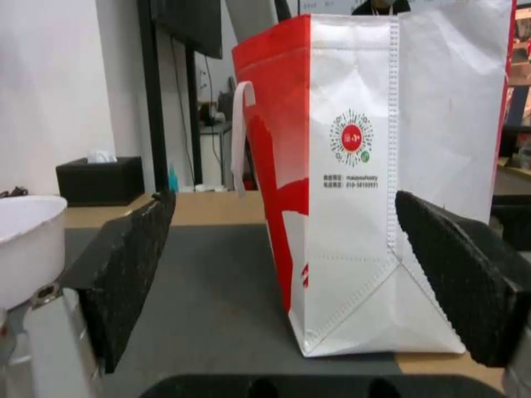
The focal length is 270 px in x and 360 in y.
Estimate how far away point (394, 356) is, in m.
0.327
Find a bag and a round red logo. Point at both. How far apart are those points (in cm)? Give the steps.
Bag: pixel (365, 108), depth ≈ 28.6 cm
Round red logo: pixel (351, 136), depth ≈ 28.8 cm
Difference across the image ≈ 2.7 cm
Depth difference = 28.8 − 28.6 = 0.2 cm
Total distance = √(difference across the image² + depth difference²) = √(2.7² + 0.2²) = 2.7 cm
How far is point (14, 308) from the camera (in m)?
0.406
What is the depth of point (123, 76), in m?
0.933
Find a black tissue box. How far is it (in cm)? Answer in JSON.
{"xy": [94, 184], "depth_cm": 78.2}
